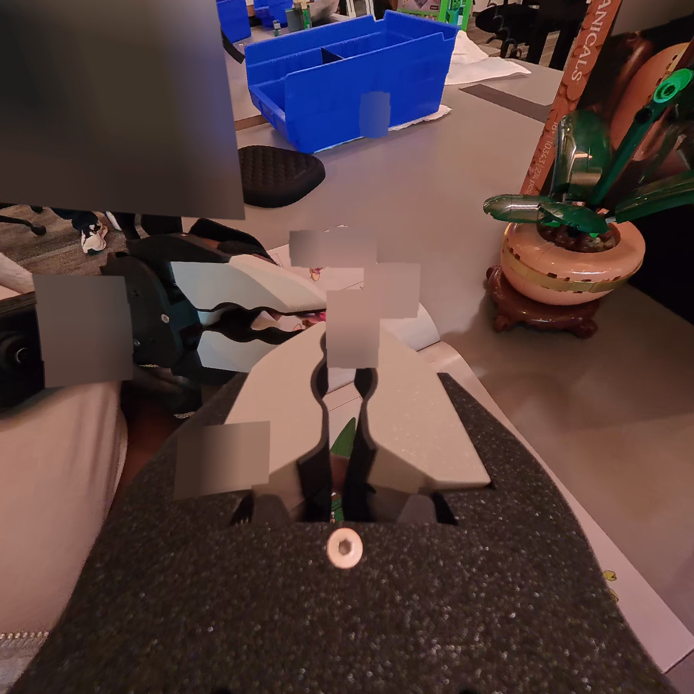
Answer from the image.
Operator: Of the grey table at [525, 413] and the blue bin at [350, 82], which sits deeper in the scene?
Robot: the blue bin
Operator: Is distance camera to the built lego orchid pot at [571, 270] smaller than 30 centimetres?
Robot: yes
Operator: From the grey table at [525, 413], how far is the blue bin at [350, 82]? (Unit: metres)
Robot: about 0.490 metres
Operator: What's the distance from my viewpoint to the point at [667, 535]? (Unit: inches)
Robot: about 6.1 inches
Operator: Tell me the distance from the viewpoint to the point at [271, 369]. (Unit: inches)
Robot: about 3.7 inches
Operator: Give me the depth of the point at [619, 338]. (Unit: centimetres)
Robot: about 22.5 centimetres
